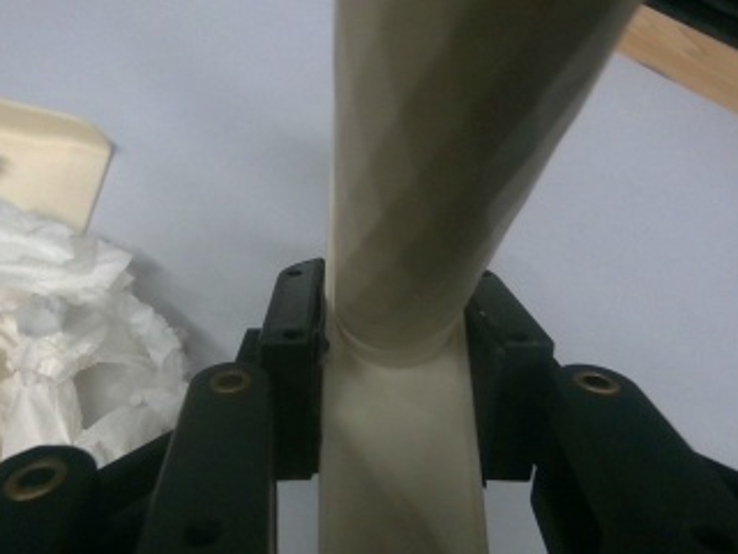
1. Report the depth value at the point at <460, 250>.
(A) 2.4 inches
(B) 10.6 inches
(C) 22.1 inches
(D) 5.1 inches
A
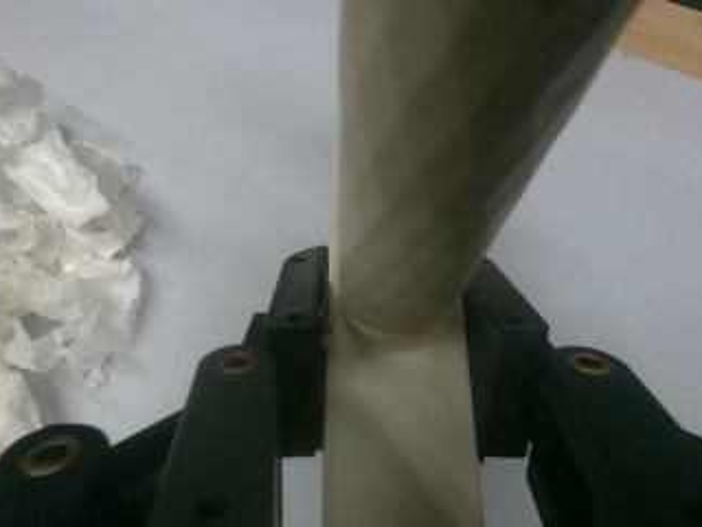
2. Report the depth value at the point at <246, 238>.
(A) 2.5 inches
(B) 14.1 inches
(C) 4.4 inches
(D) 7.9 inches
D
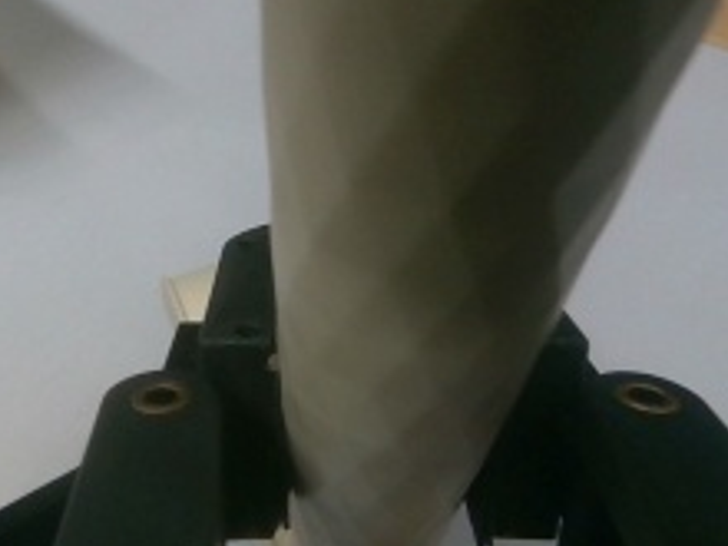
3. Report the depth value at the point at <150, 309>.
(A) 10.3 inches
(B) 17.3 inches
A
